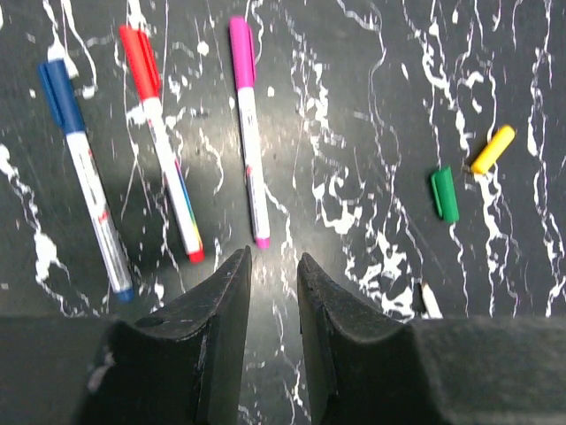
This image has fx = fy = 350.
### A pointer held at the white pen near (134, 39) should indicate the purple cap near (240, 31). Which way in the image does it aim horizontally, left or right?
Right.

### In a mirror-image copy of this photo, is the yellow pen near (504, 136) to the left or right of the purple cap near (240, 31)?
Left.

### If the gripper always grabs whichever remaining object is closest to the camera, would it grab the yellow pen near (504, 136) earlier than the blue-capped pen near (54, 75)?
No.

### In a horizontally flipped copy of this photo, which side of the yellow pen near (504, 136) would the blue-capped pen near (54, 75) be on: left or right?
Right.

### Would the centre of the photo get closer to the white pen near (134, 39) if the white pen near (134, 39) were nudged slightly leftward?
No.

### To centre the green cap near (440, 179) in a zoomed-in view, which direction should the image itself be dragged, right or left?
Left.

